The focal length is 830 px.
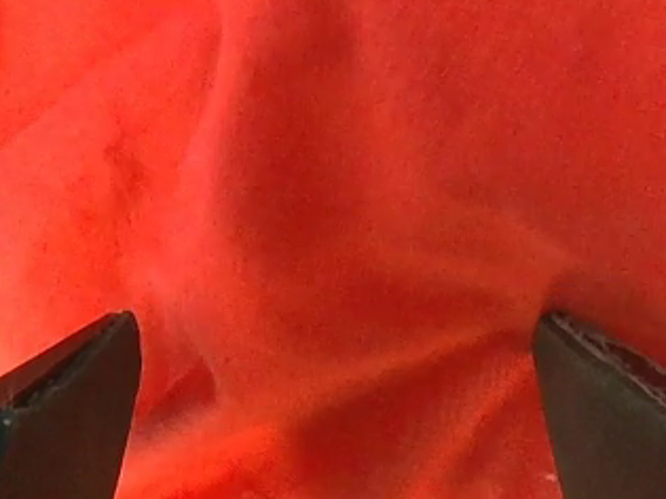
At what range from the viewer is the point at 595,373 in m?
0.118

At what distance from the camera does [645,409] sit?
9.9cm

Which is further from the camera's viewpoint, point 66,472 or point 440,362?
point 440,362

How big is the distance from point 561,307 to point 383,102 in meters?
0.046

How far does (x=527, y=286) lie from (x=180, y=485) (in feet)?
0.261

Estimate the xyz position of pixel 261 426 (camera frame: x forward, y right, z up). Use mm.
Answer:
(158, -14, -33)

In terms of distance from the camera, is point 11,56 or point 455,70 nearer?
point 455,70

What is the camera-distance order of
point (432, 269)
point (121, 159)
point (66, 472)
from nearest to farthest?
point (66, 472) → point (432, 269) → point (121, 159)

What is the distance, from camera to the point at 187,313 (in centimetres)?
15.8

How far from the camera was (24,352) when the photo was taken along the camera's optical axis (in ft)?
0.586

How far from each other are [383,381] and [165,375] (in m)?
0.044

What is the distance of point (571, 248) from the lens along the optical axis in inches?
5.25

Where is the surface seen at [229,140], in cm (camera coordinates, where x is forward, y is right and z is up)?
(14.4, -1.8, 1.9)

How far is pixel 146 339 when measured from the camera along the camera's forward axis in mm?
166

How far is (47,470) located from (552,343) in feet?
0.266

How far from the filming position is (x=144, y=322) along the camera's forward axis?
167 mm

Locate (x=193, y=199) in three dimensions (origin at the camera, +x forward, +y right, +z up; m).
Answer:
(0.152, -0.026, 0.009)

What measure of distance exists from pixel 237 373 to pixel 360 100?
0.181ft

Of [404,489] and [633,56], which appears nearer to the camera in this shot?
[633,56]

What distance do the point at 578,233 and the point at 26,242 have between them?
0.110 m

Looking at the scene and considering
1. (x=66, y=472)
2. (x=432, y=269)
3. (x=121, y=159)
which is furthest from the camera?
(x=121, y=159)

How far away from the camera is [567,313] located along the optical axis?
14.0cm

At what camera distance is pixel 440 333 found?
14.7 centimetres
